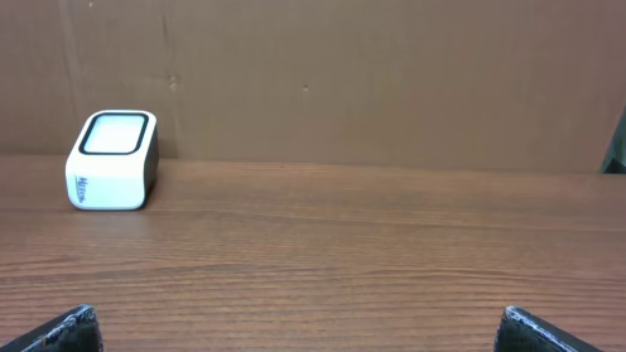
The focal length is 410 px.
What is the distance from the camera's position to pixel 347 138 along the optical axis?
0.631 meters

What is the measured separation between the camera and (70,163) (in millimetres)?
459

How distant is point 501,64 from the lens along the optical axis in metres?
0.590

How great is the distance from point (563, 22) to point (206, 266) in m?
0.561

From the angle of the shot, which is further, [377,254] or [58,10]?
[58,10]

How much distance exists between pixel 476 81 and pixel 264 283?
1.401 ft

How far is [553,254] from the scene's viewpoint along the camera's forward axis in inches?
17.72

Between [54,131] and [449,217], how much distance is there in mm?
588

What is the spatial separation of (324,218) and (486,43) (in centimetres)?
33.7

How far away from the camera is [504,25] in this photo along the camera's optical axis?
56.7 centimetres

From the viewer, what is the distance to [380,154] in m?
0.644

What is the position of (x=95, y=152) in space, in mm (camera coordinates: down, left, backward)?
(-29, 259, -475)

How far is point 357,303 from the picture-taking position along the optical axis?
364 millimetres

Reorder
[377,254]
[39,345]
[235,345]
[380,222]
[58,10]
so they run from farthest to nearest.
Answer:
[58,10]
[380,222]
[377,254]
[235,345]
[39,345]

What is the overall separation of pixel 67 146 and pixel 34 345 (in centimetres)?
65.1

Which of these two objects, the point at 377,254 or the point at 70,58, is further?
the point at 70,58

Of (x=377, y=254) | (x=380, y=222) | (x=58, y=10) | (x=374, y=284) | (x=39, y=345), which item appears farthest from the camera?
(x=58, y=10)

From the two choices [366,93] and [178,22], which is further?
[366,93]

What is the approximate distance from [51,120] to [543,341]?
69.6 centimetres

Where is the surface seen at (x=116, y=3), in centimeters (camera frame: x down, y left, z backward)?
(-23.3, 26.4, -53.8)

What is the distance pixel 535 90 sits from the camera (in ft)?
1.995

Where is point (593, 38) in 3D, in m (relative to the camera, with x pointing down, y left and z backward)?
(-0.190, -0.387, -0.579)

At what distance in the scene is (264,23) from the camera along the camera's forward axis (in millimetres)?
556
